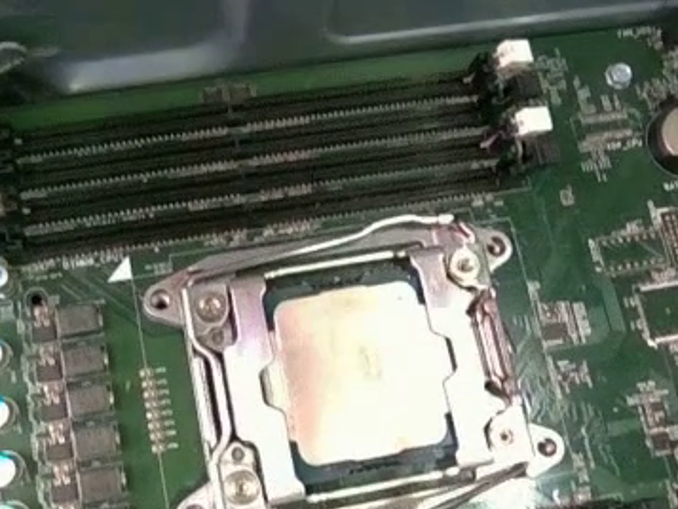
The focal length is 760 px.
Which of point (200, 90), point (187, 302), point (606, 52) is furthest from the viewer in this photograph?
point (606, 52)

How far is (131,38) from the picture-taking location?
0.647ft

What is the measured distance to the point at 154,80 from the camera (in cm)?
21.3

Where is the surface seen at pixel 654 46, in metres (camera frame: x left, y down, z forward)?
(-0.096, -0.064, 0.247)

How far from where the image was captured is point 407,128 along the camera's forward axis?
0.722 feet

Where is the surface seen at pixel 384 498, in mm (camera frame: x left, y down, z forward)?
(-11, 62, 191)

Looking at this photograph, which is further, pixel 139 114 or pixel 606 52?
pixel 606 52

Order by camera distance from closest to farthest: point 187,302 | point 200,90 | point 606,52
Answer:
point 187,302
point 200,90
point 606,52

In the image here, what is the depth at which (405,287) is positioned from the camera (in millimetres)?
201

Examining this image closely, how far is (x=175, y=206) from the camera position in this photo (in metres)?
0.204

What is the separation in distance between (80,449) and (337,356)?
6.8 cm

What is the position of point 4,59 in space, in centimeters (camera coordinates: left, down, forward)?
(8.5, -5.0, 18.6)

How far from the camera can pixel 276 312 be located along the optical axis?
194 mm

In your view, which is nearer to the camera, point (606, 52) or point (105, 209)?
point (105, 209)

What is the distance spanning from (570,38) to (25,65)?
0.161 meters

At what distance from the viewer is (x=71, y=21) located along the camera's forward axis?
184 millimetres

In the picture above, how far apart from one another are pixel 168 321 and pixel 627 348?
127mm

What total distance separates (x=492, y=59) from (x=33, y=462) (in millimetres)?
163

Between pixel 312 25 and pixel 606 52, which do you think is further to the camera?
pixel 606 52

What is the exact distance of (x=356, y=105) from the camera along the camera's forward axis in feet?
0.721

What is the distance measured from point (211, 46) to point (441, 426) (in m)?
0.119

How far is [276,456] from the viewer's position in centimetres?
18.5

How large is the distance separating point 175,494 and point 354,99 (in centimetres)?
11.9
